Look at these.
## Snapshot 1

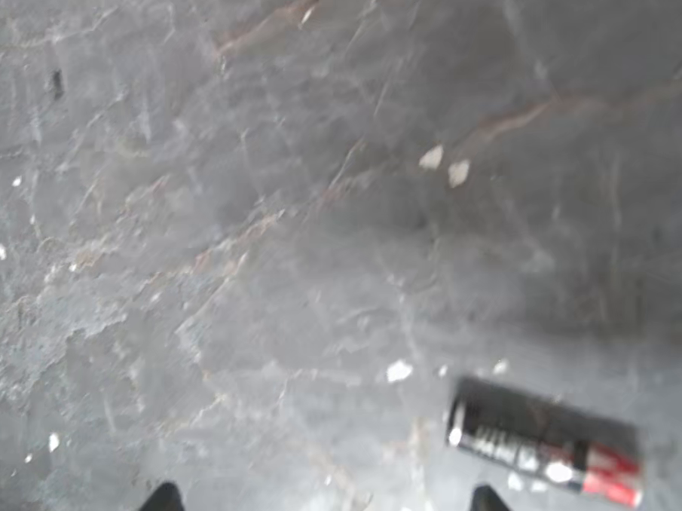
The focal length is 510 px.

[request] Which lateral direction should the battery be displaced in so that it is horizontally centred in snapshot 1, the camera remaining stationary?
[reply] Left.
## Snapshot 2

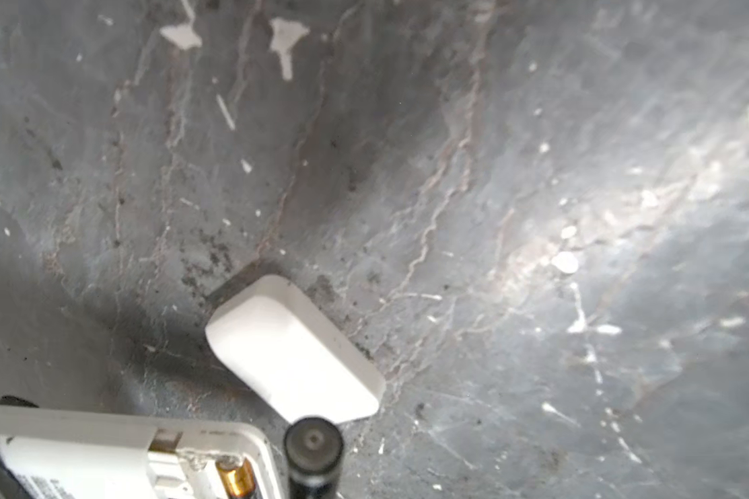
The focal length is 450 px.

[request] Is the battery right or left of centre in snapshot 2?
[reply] Left.
